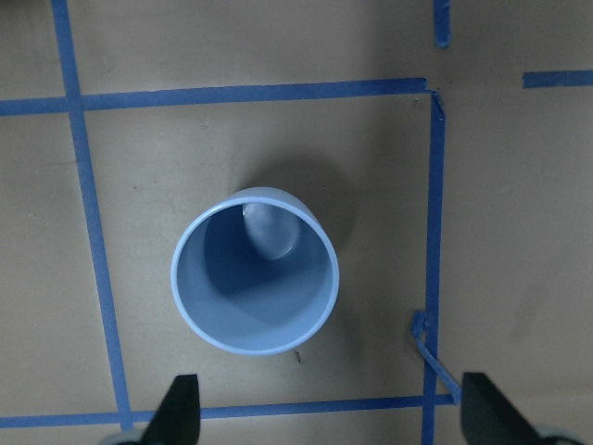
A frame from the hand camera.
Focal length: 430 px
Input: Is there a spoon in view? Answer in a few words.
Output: No, there isn't.
Input: Tell me how far it is between the spot at (45, 237) and the blue cup at pixel (254, 283). Roughly is fine.
Output: Approximately 0.15 m.
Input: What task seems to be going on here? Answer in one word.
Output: Grasping
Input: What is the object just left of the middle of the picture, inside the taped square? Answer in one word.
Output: Cup
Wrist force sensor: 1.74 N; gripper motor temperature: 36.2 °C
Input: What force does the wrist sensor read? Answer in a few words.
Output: 1.74 N
